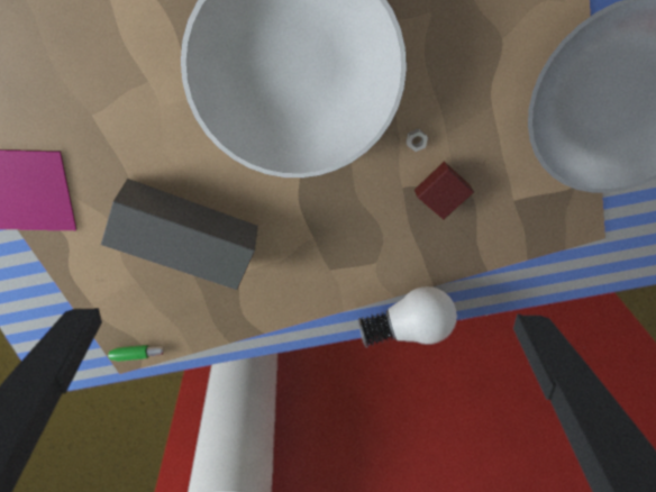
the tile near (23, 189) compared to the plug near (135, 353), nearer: The tile.
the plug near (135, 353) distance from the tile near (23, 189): 16.2 centimetres.
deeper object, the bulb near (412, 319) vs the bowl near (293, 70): The bulb.
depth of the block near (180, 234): 38.5 centimetres.
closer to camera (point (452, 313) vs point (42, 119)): Point (42, 119).
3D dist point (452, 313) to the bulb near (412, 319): 3.1 centimetres.
